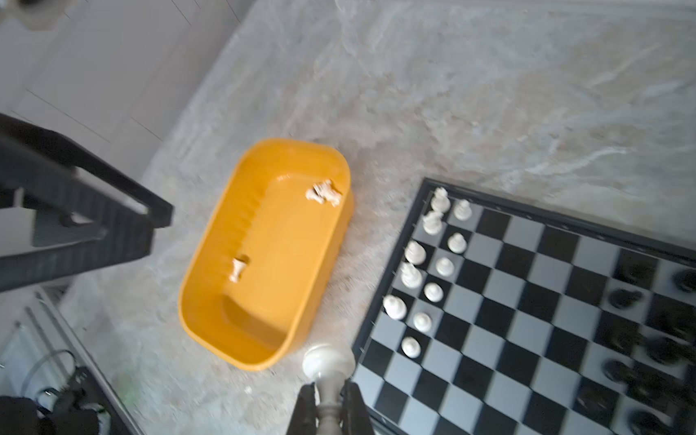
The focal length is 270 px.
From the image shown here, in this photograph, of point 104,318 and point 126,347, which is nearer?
point 126,347

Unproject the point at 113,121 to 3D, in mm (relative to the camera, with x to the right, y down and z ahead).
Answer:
(-445, -169, 512)

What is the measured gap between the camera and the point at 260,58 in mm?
539

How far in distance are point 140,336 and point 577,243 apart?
0.56 metres

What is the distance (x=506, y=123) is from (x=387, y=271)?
0.724 feet

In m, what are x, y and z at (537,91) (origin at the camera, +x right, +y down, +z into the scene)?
(0.223, -0.137, 0.356)

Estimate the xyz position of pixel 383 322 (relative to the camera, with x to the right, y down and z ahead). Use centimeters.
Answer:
(3.6, 10.4, 28.2)

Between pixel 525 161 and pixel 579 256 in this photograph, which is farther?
pixel 525 161

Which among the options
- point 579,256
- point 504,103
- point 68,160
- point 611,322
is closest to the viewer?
point 68,160

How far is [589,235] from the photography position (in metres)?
0.27

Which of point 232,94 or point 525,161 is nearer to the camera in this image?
point 525,161

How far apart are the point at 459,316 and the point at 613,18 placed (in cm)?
37.7

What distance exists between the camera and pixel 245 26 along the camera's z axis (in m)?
0.59

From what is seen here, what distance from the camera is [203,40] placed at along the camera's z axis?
599mm

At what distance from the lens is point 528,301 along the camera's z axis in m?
0.26

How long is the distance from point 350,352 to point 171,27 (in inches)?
27.03

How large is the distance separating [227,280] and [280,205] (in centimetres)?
12.4

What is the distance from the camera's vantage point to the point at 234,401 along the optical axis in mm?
316

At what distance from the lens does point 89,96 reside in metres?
0.47

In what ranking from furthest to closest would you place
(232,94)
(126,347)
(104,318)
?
(232,94) > (104,318) > (126,347)

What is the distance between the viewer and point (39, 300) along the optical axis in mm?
479

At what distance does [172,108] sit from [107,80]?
11.3 centimetres

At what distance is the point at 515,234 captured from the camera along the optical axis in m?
0.28
